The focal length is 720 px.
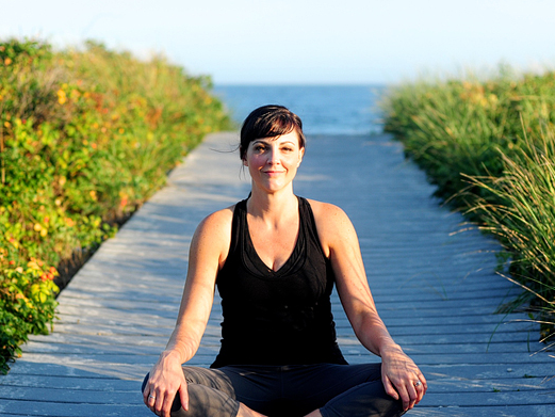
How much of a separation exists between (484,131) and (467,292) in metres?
3.11

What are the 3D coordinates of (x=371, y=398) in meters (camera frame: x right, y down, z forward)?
(0.34, 0.69, 2.62)

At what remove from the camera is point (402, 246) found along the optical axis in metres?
6.12

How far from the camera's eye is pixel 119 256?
19.3 feet

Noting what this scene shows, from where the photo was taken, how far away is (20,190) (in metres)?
5.61

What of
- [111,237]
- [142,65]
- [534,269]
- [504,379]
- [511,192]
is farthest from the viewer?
[142,65]

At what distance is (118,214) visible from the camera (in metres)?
7.33

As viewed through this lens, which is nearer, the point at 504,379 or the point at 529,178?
the point at 504,379

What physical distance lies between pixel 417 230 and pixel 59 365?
376 centimetres

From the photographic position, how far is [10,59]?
273 inches

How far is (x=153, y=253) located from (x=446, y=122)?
4321 millimetres

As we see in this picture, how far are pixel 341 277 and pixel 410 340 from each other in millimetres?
1452

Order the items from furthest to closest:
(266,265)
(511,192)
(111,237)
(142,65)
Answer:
1. (142,65)
2. (111,237)
3. (511,192)
4. (266,265)

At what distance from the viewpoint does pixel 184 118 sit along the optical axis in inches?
459

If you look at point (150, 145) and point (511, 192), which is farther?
point (150, 145)

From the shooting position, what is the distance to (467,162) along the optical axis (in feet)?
23.8

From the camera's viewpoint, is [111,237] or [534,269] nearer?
[534,269]

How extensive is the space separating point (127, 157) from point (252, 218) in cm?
545

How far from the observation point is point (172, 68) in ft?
46.9

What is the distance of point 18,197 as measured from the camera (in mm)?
5589

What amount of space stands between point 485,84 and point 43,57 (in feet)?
23.0

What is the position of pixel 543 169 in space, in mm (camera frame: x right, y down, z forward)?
(1852, -274, 5031)

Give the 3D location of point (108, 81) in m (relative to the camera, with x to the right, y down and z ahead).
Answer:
(-2.39, -1.79, 10.10)
